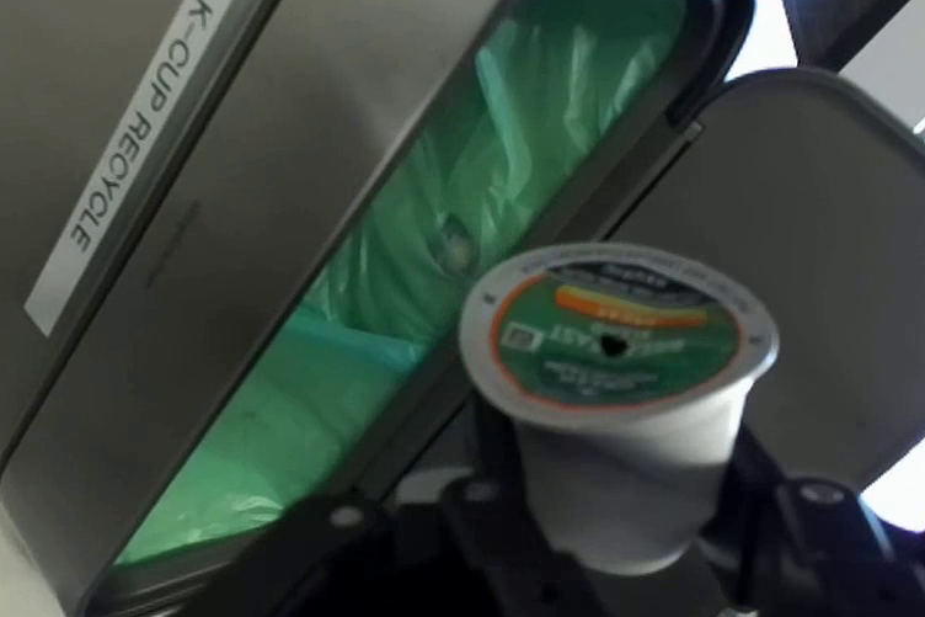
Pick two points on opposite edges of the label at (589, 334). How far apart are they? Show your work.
True size ≈ 4.0 cm
Endpoints: (492, 334), (741, 334)
Apparent size = 741 - 492 = 249 px
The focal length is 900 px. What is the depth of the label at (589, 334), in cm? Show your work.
Depth = focal length × true size / apparent size = 900 × 4.0 / 249 = 14.5 cm
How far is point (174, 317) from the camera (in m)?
0.205
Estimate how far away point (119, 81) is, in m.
0.208
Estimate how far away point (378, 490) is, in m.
0.318
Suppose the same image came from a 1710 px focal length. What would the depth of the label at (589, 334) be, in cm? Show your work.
Depth = focal length × true size / apparent size = 1710 × 4.0 / 249 = 27.5 cm
